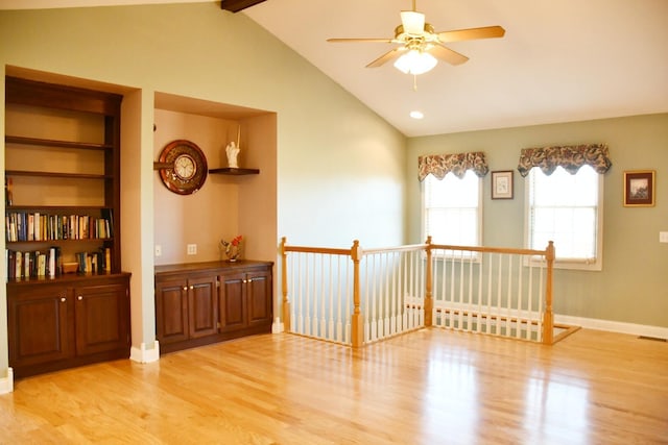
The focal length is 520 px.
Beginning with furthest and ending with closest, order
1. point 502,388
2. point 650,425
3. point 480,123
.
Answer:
point 480,123 > point 502,388 > point 650,425

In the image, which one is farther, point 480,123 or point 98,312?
point 480,123

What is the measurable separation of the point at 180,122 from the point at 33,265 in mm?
2163

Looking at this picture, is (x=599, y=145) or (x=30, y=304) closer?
(x=30, y=304)

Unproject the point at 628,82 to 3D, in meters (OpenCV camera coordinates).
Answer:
(3.08, -1.46, 5.43)

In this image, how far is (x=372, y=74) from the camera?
6.28 meters

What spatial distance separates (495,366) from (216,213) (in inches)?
140

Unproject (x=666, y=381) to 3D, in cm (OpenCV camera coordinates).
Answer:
(275, 132, 431)

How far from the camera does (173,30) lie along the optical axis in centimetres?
500

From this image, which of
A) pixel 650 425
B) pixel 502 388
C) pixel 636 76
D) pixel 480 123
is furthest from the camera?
pixel 480 123

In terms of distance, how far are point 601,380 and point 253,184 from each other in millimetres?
4106

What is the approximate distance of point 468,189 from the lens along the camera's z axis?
7438 millimetres

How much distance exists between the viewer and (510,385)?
4.19 m

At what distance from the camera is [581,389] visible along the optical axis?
13.5ft

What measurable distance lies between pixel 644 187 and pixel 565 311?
175cm

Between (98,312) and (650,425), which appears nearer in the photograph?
(650,425)

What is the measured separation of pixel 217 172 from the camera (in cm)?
601

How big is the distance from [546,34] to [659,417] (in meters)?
3.37

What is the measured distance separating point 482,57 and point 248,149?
284cm

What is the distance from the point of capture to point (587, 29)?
4699 mm

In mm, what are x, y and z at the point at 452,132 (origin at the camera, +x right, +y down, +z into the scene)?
(1718, -1302, 7551)

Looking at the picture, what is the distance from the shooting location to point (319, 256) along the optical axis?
638cm

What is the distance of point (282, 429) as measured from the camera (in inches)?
132
